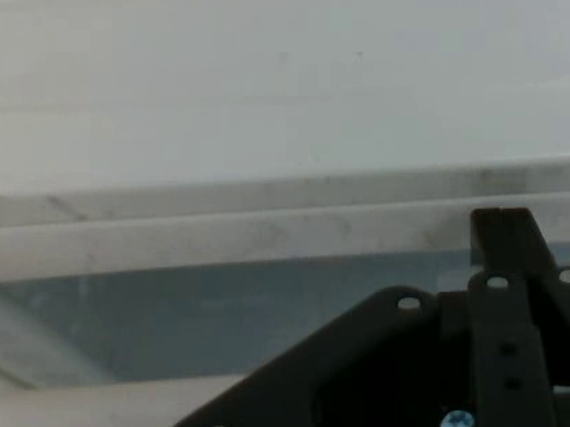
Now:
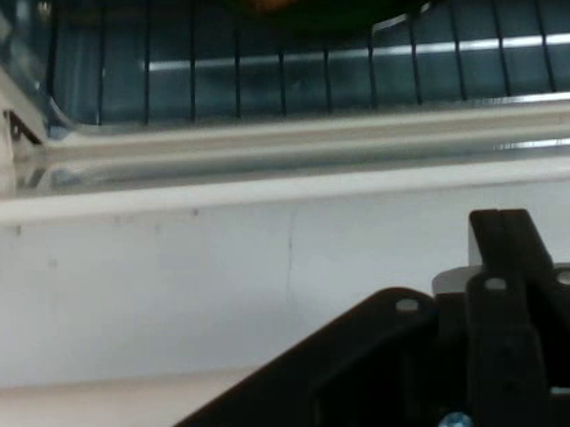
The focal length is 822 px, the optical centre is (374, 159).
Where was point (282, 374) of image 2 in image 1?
on the gripper
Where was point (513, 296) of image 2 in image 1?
on the gripper
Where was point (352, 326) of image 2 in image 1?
on the gripper
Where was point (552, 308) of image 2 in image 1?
on the gripper
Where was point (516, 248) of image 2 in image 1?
on the gripper
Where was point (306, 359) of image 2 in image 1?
on the gripper
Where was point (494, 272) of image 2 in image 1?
on the gripper
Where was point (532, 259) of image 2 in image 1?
on the gripper
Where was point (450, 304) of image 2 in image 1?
on the gripper
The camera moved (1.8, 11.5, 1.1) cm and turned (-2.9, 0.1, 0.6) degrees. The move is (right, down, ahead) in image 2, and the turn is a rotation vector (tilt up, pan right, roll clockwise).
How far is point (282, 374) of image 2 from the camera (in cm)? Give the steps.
Match in image 1: it moves with the camera, so can't triangulate
Depth by eye ≈ 12.2 cm
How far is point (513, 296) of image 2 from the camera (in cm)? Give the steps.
Match in image 1: it moves with the camera, so can't triangulate
Depth by eye ≈ 14.2 cm
